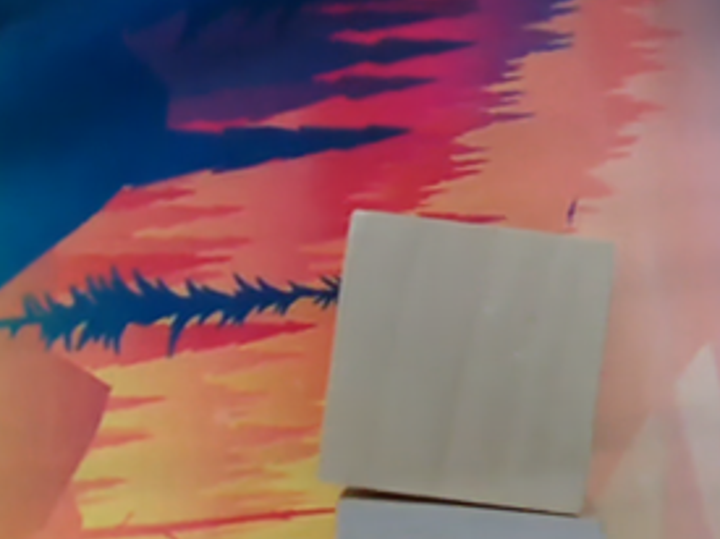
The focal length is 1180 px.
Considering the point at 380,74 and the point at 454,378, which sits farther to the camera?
the point at 380,74

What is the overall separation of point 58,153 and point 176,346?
0.200ft

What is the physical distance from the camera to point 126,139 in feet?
1.073

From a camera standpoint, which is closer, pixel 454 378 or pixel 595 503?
pixel 454 378

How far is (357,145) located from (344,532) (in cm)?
11.1

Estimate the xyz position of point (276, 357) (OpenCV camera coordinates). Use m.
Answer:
(-0.022, 0.024, 0.320)

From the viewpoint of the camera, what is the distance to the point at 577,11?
1.039 ft

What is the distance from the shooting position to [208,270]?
12.74 inches

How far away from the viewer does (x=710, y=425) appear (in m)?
0.307

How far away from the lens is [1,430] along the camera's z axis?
1.072ft

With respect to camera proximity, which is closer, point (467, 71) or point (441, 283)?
point (441, 283)

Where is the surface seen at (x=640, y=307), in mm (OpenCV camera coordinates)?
(75, 10, 311)

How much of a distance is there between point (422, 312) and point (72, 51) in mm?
134

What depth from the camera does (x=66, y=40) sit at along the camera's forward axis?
12.98 inches

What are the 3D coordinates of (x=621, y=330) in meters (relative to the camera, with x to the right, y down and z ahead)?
(0.070, 0.016, 0.311)

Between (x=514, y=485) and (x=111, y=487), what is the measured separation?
0.398ft

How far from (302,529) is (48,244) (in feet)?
0.337

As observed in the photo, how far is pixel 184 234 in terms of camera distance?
325mm

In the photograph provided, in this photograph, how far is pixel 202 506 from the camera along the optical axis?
0.320 m

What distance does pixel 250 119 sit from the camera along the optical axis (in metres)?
0.324

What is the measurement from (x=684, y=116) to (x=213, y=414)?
150mm
